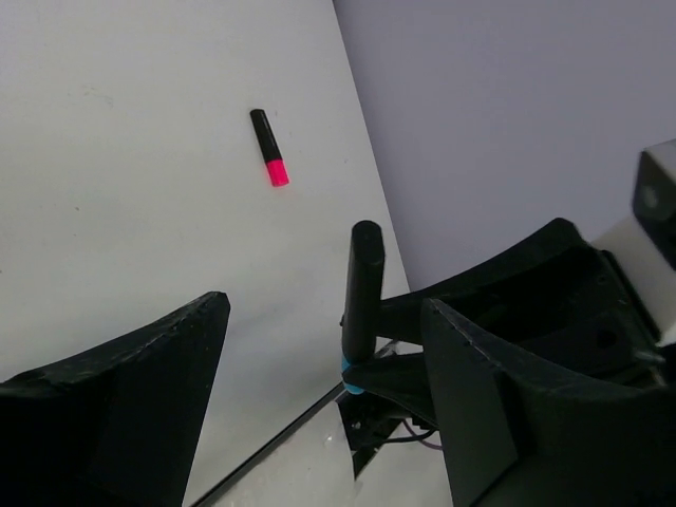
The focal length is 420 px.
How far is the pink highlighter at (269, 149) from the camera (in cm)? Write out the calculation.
Real span: about 10.7 cm
Opposite edges: (256, 108), (281, 185)
Span in the image = sqrt((281 - 256)^2 + (185 - 108)^2) = 81 px
Depth = focal length * real span / span in the image = 420 * 10.7 / 81 = 55.5 cm
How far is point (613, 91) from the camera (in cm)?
66.1
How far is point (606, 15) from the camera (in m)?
0.649
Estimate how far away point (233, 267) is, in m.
0.474
